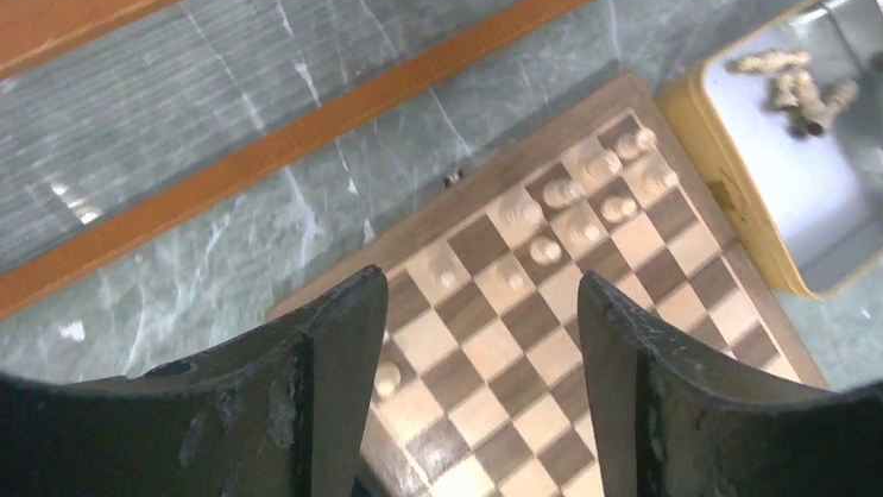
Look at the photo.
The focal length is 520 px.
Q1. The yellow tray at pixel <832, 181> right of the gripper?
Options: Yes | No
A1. Yes

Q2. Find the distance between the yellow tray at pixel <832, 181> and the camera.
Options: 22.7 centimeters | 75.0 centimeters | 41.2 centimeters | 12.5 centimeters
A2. 41.2 centimeters

